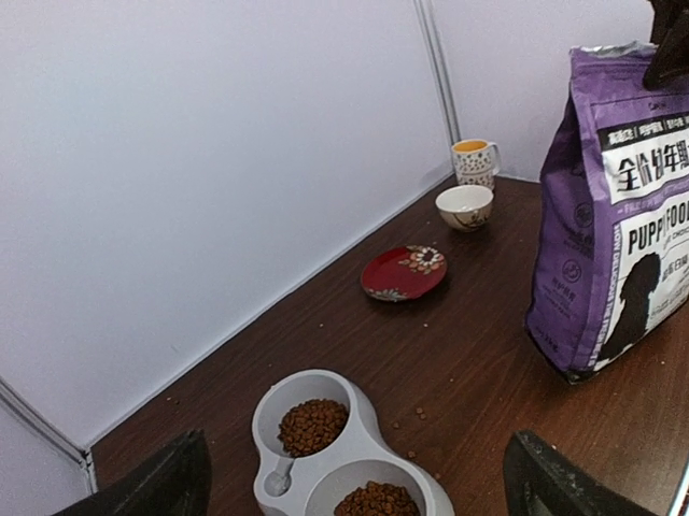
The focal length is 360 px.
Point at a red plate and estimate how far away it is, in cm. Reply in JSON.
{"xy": [405, 273], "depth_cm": 65.1}
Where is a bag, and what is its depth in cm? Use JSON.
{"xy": [610, 273], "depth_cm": 27.1}
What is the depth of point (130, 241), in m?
0.521
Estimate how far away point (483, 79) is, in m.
0.798
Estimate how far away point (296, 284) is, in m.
0.737
